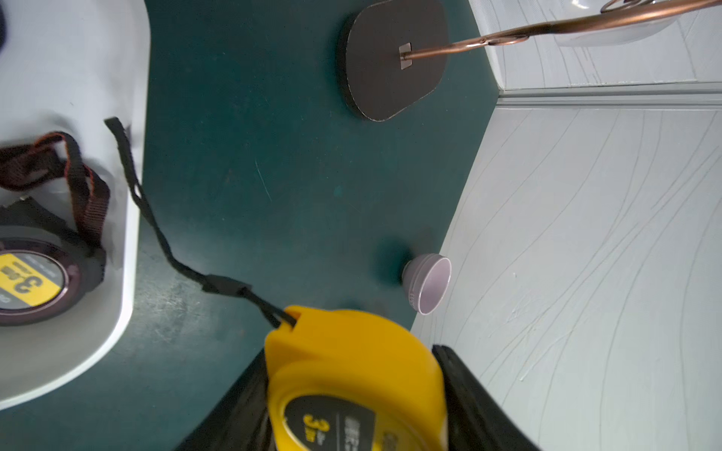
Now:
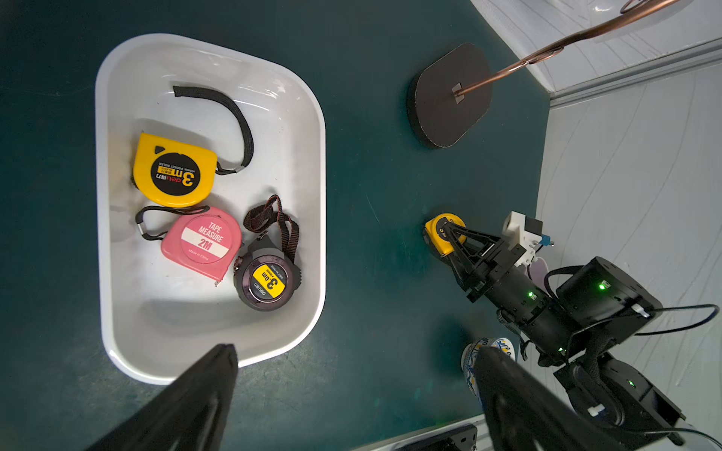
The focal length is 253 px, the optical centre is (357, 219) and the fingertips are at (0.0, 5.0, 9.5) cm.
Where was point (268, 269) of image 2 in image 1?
[19, 261]
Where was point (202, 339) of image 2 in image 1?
out of view
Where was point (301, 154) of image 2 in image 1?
[121, 72]
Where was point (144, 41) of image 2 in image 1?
out of view
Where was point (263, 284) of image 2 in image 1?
[5, 285]
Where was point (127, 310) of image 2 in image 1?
out of view
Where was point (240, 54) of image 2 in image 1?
out of view
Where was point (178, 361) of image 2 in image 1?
out of view
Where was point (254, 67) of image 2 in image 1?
out of view
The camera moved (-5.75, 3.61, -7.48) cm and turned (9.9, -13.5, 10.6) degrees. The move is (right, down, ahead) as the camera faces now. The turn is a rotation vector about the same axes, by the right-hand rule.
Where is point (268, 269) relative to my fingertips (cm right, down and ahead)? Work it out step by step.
Same point in image 1: (19, 261)
Lens distortion: small
With the camera's turn undone = (19, 261) rotated by (-9.9, 13.5, -10.6) degrees = (148, 339)
Disparity in x = 148 − 268 = -120 px
Pixels from centre = 148 − 357 = -209 px
Depth = (focal length × move right − pixels from centre × move ahead) ÷ disparity = (253 × (-5.75) − (-209) × (-7.48)) ÷ (-120) = (-1454.75 − 1563.32) ÷ (-120) = -3018.07 ÷ (-120) = 25.2 cm
Right of the camera ≈ -8.8 cm
Down from the camera ≈ 4.7 cm
From the fingertips = (right, down, depth) − fingertips = (-8.8, 4.7, 25.2) − (0.0, 5.0, 9.5) = (-8.8, -0.3, 15.7) cm
Would the fingertips close on that exact spot? no
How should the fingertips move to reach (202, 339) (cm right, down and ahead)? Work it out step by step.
Same point in image 1: out of view, so can't triangulate
Depth ≈ 23.8 cm
Right of the camera ≈ -14.6 cm
Down from the camera ≈ 10.6 cm
From the fingertips = (right, down, depth) − fingertips = (-14.6, 10.6, 23.8) − (0.0, 5.0, 9.5) = (-14.6, 5.6, 14.3) cm
Would the fingertips close on that exact spot? no
